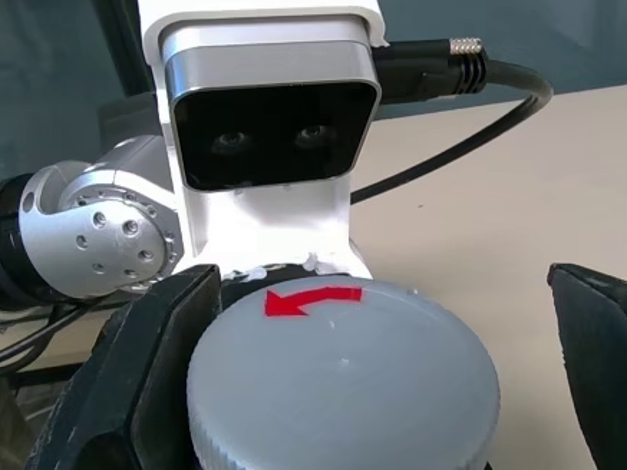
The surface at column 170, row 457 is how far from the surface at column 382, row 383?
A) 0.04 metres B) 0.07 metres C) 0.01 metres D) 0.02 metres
A
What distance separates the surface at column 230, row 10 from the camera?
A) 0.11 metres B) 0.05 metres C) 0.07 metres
A
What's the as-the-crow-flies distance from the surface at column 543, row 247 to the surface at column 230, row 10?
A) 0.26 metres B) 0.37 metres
B
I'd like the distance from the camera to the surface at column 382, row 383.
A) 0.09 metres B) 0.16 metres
A
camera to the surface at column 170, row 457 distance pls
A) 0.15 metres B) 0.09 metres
B
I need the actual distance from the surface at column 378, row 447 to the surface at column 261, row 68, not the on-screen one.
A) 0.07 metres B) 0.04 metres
A
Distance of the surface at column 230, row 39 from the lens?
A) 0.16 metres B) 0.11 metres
B
